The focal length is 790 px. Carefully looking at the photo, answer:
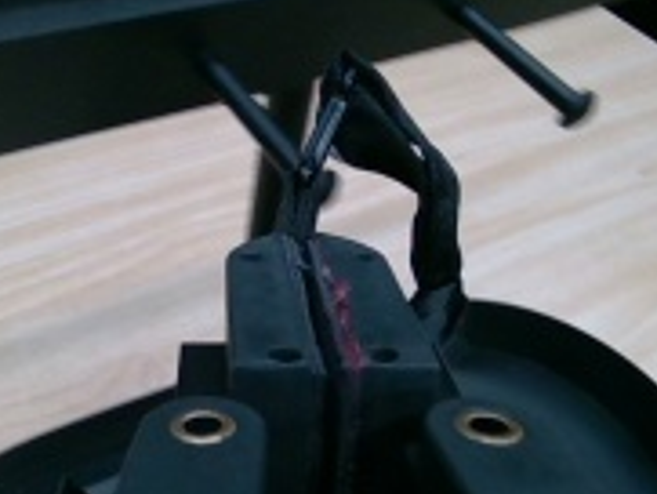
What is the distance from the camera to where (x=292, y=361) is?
82 millimetres

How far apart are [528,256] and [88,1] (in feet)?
4.894

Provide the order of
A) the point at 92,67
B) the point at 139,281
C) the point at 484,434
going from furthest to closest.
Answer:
the point at 139,281 > the point at 92,67 > the point at 484,434

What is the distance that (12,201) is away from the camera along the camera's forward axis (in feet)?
1.205

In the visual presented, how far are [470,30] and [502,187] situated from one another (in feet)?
0.838

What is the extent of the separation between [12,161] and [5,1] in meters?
1.409

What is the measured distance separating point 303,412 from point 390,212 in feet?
1.068

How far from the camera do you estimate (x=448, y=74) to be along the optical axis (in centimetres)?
49.7

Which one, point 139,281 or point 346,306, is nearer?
point 346,306

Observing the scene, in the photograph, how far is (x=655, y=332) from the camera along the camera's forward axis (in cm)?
37.7

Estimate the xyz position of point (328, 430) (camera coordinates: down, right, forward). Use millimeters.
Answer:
(19, 0, 84)

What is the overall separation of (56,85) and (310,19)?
54 mm

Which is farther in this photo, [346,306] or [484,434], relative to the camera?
[346,306]

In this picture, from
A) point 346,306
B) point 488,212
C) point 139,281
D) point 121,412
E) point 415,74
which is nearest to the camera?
point 346,306

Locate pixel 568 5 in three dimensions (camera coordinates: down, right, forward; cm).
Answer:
(-6.2, 6.0, 21.2)

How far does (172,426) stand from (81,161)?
34.8 centimetres

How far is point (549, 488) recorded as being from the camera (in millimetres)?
66

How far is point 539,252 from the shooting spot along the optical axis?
1.317 feet

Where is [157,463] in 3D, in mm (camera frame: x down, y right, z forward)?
(19, -15, 66)

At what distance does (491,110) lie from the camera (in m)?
0.478

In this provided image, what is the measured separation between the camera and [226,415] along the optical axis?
7.3cm

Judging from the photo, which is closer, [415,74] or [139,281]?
[139,281]

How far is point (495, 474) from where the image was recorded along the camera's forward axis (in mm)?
67
